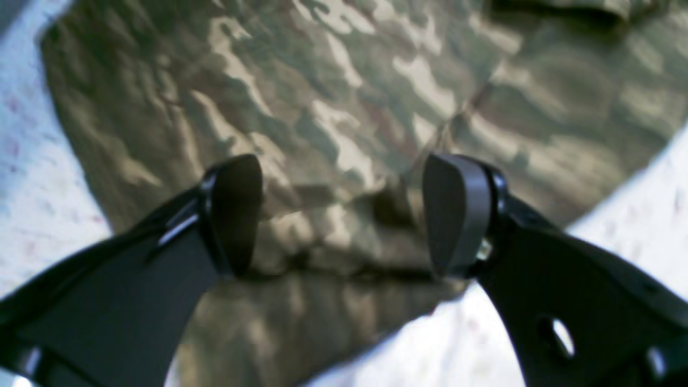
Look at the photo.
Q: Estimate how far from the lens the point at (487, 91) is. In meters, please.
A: 0.206 m
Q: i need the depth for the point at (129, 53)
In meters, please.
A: 0.268 m
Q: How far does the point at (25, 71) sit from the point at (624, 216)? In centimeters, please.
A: 53.4 cm
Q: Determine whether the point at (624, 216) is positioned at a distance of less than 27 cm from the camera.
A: yes
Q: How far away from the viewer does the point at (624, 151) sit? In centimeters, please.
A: 18.0 cm
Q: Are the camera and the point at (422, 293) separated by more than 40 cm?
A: no
